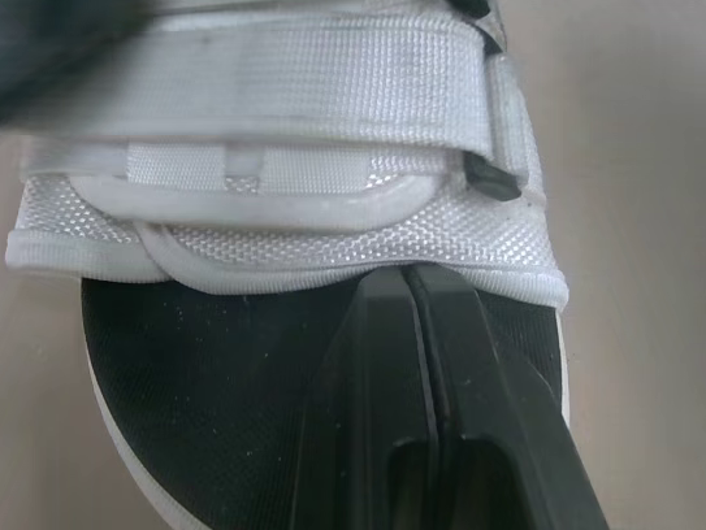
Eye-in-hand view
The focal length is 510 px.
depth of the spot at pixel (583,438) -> around 0.097 m
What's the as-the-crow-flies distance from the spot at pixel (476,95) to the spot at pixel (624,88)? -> around 0.090 m
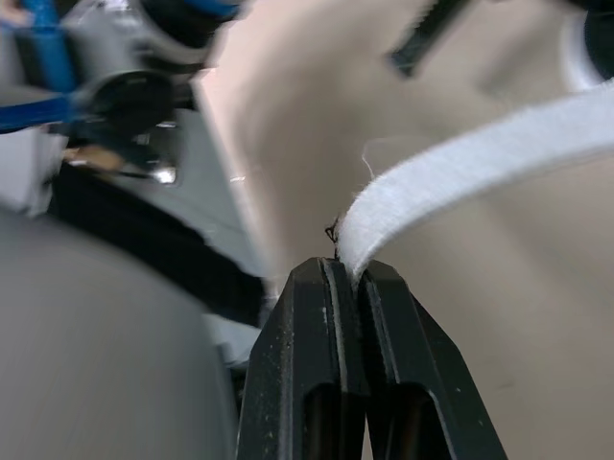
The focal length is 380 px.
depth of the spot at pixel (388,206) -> around 0.072 m
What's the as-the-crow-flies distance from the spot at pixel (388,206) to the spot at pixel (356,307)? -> around 0.020 m
